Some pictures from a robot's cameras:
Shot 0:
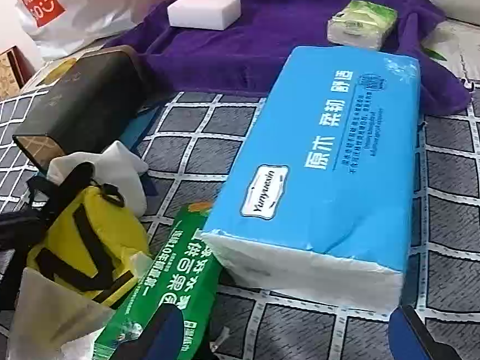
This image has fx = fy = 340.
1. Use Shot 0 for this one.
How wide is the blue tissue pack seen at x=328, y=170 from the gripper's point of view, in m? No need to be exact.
~0.09 metres.
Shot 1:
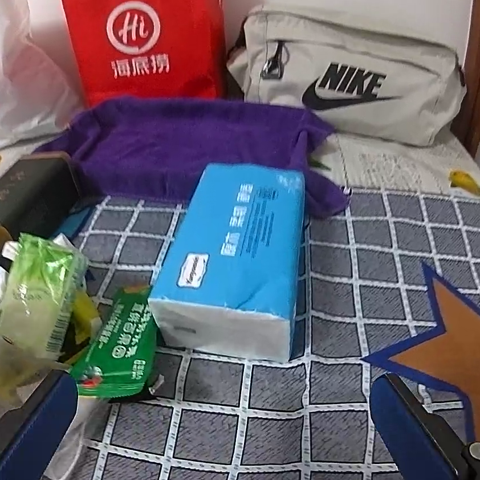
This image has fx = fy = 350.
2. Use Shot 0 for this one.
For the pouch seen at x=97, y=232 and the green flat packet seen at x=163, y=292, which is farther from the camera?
The pouch.
